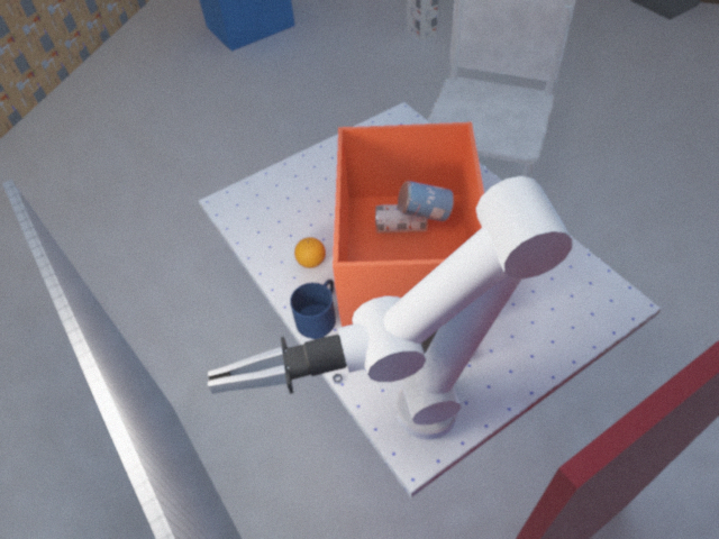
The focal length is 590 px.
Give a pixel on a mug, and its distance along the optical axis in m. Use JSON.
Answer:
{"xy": [314, 304], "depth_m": 1.306}

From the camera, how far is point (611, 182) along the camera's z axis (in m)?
2.649

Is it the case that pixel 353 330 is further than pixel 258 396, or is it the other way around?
pixel 258 396

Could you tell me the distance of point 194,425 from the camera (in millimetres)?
2047

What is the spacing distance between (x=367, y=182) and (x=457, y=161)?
0.735 feet

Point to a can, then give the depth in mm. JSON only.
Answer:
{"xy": [425, 201], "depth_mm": 1297}

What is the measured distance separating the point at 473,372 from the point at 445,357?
27.6 cm

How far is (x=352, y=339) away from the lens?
34.05 inches

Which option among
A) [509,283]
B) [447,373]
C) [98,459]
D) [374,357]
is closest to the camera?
[509,283]

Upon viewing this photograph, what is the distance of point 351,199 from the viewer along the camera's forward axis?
1500mm

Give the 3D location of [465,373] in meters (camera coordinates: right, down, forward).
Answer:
(0.213, 0.209, 1.188)

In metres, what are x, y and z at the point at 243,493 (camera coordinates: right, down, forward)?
(-0.372, 0.718, 1.894)

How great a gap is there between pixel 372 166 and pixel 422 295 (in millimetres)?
667

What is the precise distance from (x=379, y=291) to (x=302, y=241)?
0.883 ft

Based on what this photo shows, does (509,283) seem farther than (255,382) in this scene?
No

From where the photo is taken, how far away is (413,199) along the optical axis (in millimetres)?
1290

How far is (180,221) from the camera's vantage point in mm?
2645

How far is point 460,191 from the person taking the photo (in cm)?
148.4

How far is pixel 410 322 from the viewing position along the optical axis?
833 mm
